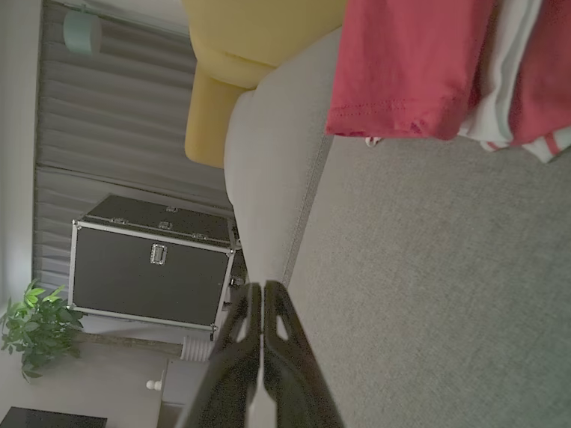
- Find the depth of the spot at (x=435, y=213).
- 19.7 cm or so.
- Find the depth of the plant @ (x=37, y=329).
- 285.6 cm or so.
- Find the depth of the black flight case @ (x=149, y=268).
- 267.5 cm or so.
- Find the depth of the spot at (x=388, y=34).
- 21.4 cm or so.
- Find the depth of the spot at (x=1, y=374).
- 272.9 cm or so.
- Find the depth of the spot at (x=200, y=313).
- 285.0 cm or so.
